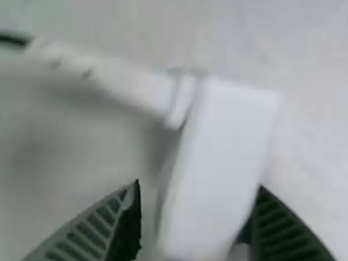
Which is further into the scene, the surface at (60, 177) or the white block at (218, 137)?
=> surface at (60, 177)
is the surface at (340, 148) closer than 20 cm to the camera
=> yes
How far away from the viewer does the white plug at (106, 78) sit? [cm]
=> 10.7
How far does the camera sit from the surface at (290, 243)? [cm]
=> 10.0
